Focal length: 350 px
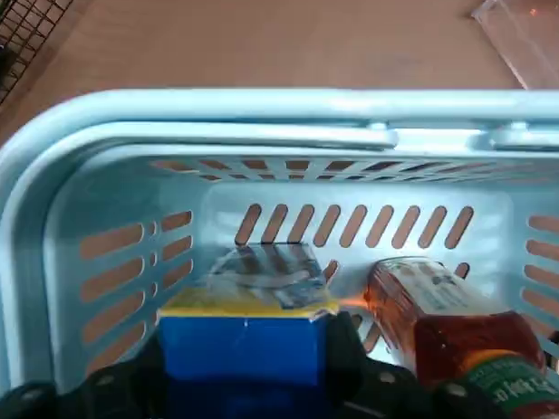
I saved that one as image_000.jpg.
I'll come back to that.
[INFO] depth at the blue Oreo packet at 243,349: 11.1cm
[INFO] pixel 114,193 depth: 15.9cm
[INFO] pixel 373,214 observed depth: 28.9cm
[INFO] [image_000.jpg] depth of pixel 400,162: 14.4cm
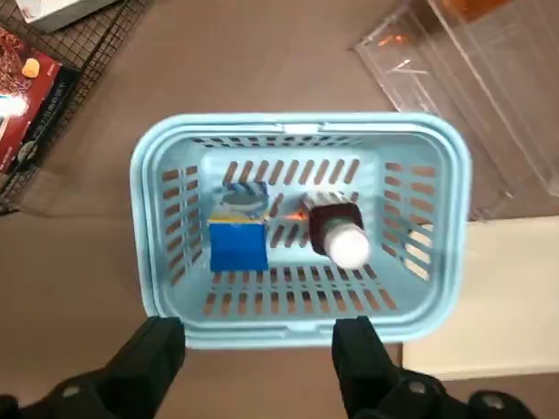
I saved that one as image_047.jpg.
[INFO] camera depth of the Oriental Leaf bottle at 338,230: 32.3cm
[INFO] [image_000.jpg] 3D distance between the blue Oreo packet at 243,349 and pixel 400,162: 9.5cm
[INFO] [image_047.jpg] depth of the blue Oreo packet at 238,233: 32.6cm
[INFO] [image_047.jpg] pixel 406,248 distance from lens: 44.1cm
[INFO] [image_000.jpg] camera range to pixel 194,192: 27.1cm
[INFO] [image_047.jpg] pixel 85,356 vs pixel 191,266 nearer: pixel 191,266
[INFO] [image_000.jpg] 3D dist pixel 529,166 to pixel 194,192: 21.2cm
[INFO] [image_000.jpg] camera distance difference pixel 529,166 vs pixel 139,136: 3.8cm
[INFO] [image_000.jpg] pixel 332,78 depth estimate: 28.2cm
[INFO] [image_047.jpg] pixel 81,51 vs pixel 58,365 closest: pixel 81,51
